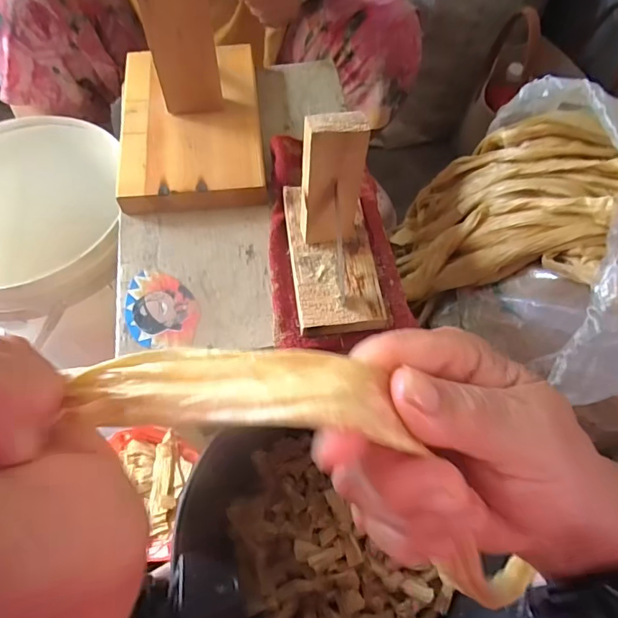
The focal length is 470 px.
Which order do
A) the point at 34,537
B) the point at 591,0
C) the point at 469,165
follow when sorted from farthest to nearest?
1. the point at 591,0
2. the point at 469,165
3. the point at 34,537

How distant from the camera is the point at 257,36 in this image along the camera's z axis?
0.667 meters

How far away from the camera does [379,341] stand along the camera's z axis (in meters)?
0.155

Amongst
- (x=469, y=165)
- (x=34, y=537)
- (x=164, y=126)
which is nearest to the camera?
(x=34, y=537)

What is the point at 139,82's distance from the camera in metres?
0.503

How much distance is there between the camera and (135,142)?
1.527 feet

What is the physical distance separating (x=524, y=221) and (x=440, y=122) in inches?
25.33

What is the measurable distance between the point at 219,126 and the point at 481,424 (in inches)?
16.64

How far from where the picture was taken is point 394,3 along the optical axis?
1.947ft

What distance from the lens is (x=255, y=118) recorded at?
18.87 inches

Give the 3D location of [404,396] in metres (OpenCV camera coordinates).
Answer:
(0.028, 0.026, 0.137)

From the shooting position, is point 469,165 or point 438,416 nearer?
point 438,416

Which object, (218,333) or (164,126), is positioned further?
(164,126)

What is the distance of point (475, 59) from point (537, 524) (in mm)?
973

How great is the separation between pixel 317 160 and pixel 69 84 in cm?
51.0

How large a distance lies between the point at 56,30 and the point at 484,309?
64.6 centimetres

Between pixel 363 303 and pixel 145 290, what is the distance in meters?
0.191

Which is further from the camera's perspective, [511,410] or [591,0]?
[591,0]

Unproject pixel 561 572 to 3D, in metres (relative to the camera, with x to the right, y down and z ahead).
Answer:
(0.103, 0.108, 0.191)

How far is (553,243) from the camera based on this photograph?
0.470 meters

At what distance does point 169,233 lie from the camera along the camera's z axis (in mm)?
443

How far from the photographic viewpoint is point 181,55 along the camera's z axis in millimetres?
429

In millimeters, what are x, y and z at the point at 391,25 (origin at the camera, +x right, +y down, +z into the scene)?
(103, -353, 583)
